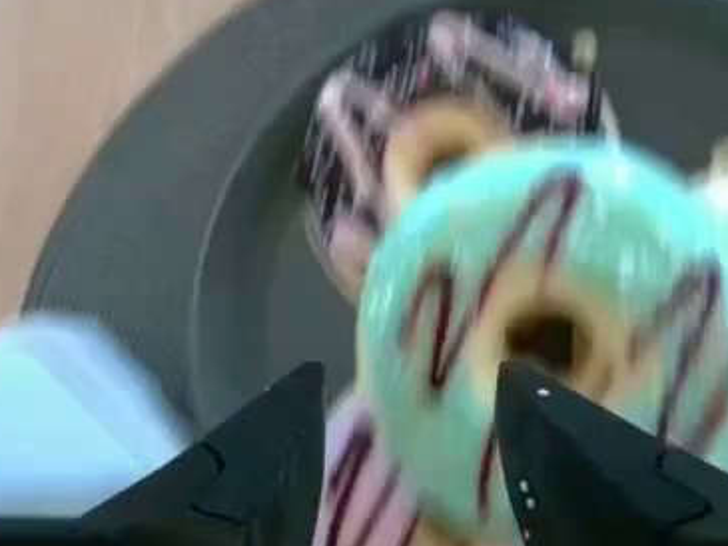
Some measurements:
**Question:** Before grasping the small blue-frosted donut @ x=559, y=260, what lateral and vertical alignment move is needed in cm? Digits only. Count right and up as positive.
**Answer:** 2.8, 1.7

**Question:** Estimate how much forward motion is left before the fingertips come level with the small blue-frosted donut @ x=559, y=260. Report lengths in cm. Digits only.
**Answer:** 2.0

